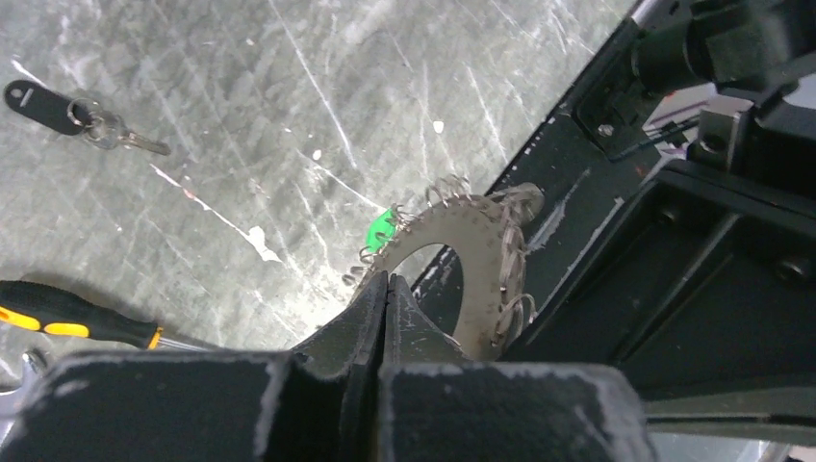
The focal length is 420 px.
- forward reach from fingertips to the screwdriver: 4.6 cm
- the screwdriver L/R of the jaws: left
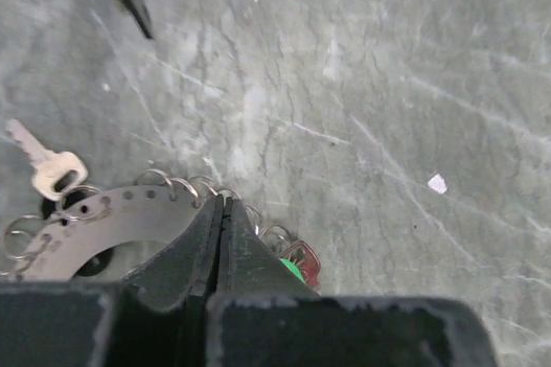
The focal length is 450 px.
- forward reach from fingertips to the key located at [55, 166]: 6.0 cm
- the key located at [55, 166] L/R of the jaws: left
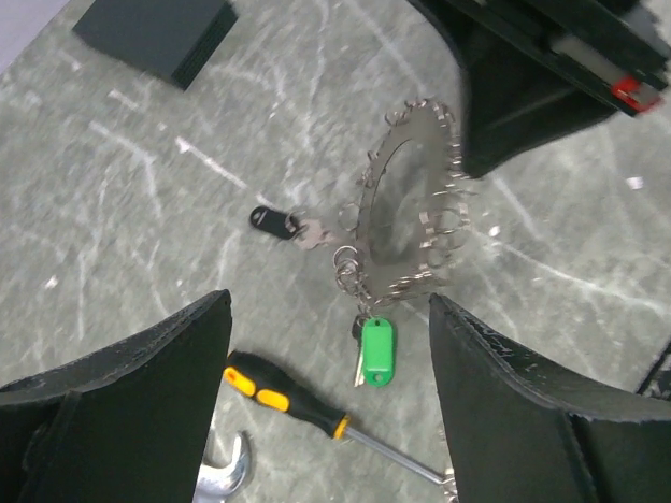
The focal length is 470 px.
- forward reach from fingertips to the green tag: 8.1 cm
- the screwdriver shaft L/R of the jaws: right
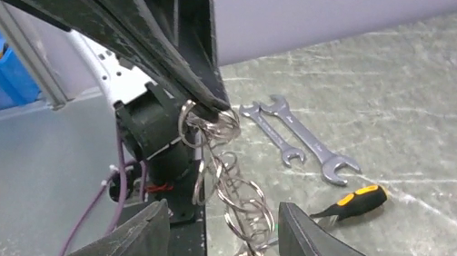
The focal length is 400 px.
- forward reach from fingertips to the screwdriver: 19.1 cm
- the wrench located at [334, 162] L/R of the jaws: right
